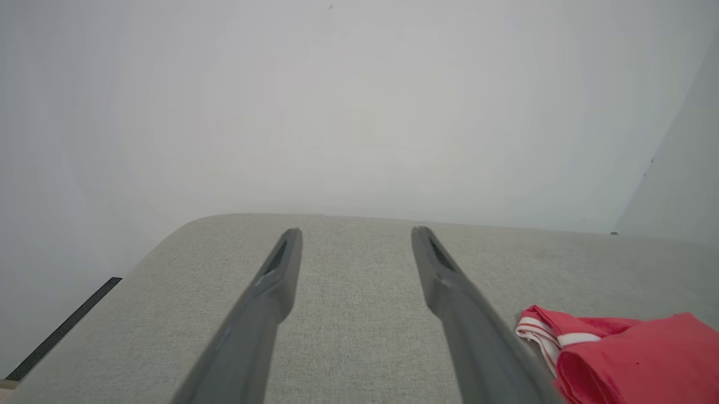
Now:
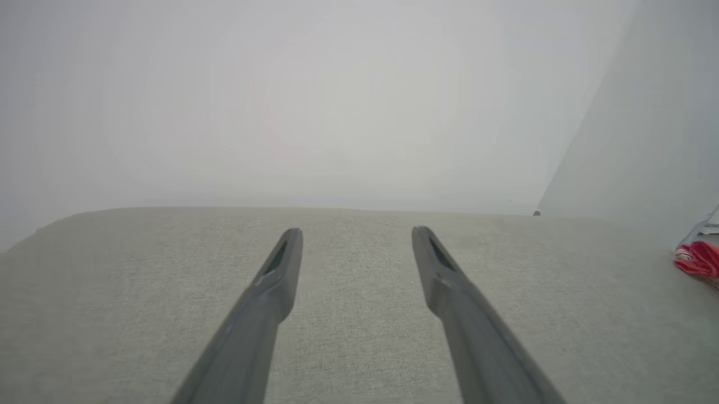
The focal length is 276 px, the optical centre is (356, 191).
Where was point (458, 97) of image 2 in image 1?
[529, 117]
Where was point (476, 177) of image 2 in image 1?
[547, 194]
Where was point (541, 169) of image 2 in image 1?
[620, 187]
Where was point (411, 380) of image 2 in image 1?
hidden
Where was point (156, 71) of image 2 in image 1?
[270, 103]
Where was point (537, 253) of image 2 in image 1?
[612, 268]
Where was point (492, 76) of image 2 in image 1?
[564, 96]
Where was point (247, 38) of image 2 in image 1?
[342, 74]
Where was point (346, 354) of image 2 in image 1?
[436, 330]
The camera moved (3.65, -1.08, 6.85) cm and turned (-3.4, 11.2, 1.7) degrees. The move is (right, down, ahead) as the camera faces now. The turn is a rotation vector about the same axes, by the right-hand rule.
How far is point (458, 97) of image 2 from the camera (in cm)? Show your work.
Same point in image 1: (529, 117)
Lens distortion: small
Corrected for the turn = (529, 117) rotated by (3.4, -11.2, -1.7) degrees = (461, 103)
Disparity in y = 103 - 97 = 6 px, too small to triangulate
Depth ~ 56.5 cm
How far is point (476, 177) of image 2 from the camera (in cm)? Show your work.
Same point in image 1: (547, 194)
Lens distortion: small
Corrected for the turn = (547, 194) rotated by (3.4, -11.2, -1.7) degrees = (476, 174)
Disparity in y = 174 - 177 = -3 px, too small to triangulate
Depth ~ 67.5 cm
